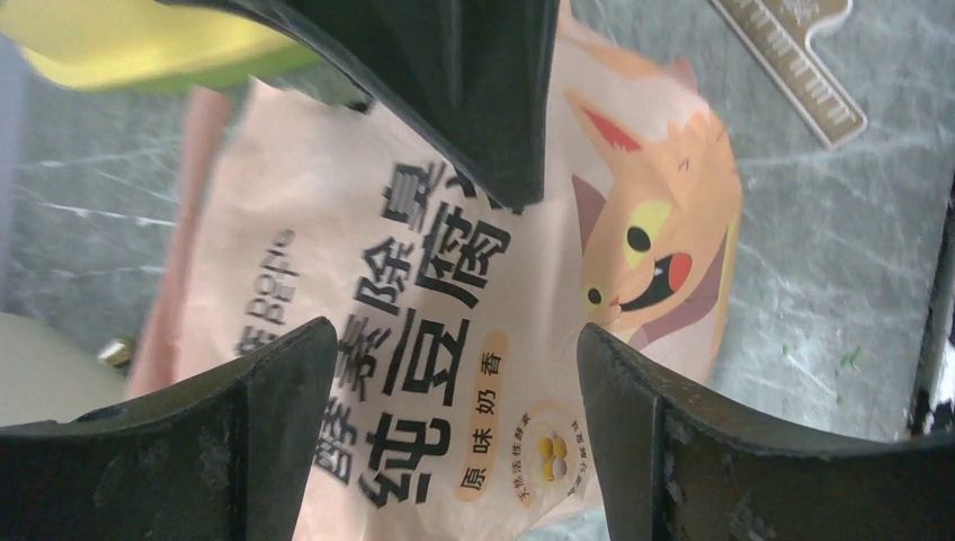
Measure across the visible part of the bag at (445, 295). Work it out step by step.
Actual span: about 21.5 cm
Edges: (179, 356), (737, 230)
Span in pixels = sqrt((737 - 179)^2 + (356 - 230)^2) = 572 px
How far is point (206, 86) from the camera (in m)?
0.359
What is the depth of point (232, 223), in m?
0.176
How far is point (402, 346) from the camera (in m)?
0.148
